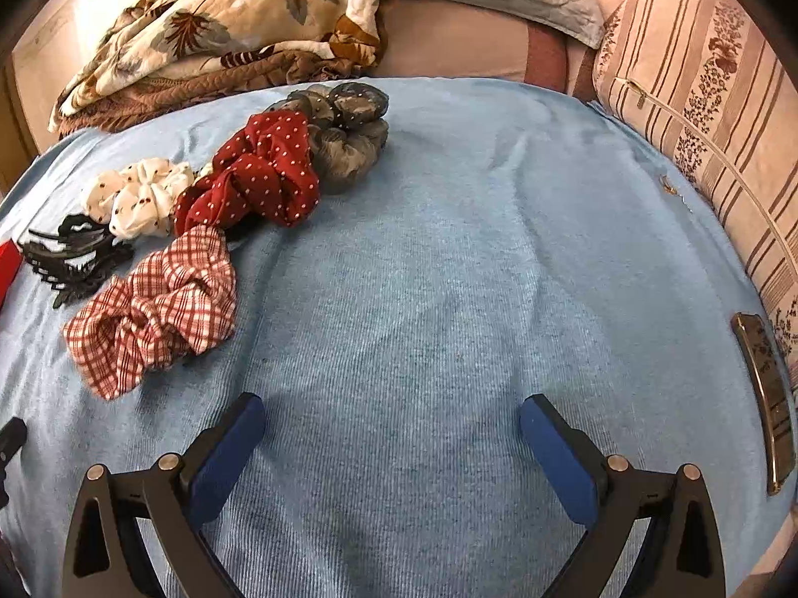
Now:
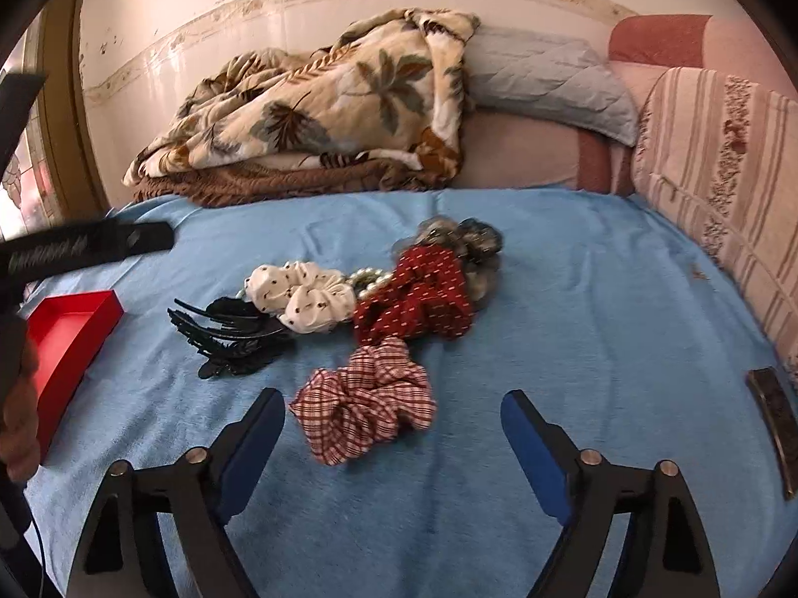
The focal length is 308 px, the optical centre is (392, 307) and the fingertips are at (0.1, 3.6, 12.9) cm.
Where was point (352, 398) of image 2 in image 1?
[129, 310]
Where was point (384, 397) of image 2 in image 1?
[155, 306]
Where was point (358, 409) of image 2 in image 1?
[123, 325]
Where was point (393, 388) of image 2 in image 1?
[175, 293]
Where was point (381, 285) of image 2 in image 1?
[212, 167]
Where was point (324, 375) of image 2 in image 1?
[107, 283]
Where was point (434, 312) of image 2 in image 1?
[253, 186]
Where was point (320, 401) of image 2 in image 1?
[88, 316]
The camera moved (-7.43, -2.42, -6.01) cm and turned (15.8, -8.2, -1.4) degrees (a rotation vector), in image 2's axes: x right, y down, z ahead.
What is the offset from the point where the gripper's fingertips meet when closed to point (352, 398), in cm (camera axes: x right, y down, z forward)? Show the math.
In image 1: (129, 310)
Lens distortion: too large to triangulate
Depth by eye ≈ 16.4 cm
Right of the camera ≈ -2.2 cm
Down from the camera ≈ 5.0 cm
From the fingertips = (right, down, depth) - fingertips = (-2.2, 5.0, 16.4) - (0.1, 3.6, 12.9) = (-2.3, 1.4, 3.5) cm
Between the fingers? no
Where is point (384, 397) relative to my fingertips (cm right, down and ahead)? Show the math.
In image 1: (155, 306)
Lens distortion: too large to triangulate
Depth by eye ≈ 16.5 cm
Right of the camera ≈ -0.4 cm
Down from the camera ≈ 5.0 cm
From the fingertips = (right, down, depth) - fingertips = (-0.4, 5.0, 16.5) - (0.1, 3.6, 12.9) = (-0.5, 1.4, 3.6) cm
Between the fingers? no
